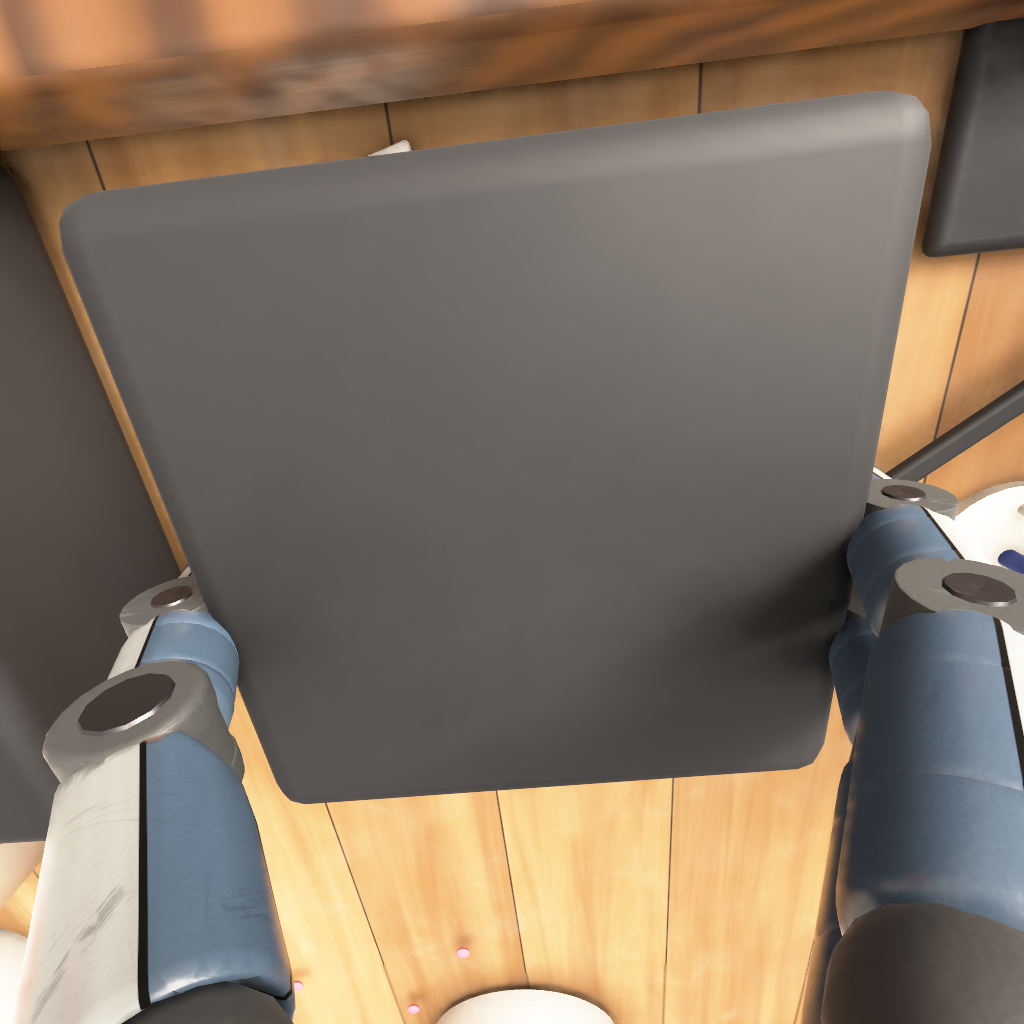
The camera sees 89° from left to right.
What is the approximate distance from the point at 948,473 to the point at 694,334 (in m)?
0.290

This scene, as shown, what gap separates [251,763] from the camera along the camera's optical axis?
373 millimetres

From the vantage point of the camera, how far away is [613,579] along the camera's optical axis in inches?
3.77

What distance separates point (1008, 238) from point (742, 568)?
0.251m

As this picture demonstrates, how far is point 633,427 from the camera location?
8.4cm

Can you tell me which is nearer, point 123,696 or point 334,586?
point 123,696

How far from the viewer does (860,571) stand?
0.085m

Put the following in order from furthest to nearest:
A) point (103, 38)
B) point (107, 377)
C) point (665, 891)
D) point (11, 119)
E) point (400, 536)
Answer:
point (665, 891) > point (107, 377) > point (11, 119) > point (103, 38) > point (400, 536)

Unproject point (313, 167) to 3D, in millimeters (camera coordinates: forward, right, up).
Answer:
(73, -28, 49)

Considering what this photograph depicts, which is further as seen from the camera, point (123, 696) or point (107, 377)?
point (107, 377)

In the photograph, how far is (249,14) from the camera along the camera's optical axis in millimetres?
158

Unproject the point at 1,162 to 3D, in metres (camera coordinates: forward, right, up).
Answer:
(0.224, -0.222, 0.152)

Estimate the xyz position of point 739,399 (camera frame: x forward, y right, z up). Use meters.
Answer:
(0.083, 0.036, 0.018)

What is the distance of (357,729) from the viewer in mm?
111

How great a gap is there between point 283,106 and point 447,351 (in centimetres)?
19.7

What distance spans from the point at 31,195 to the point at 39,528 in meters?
0.149

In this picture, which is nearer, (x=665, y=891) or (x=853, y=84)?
(x=853, y=84)

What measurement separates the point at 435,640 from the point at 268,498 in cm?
4.1

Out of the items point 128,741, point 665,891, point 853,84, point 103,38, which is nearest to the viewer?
point 128,741

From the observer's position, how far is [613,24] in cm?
16.4

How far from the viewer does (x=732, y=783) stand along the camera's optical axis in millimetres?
378

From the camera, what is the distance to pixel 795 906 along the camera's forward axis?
0.438 metres

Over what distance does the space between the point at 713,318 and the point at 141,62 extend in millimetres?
205
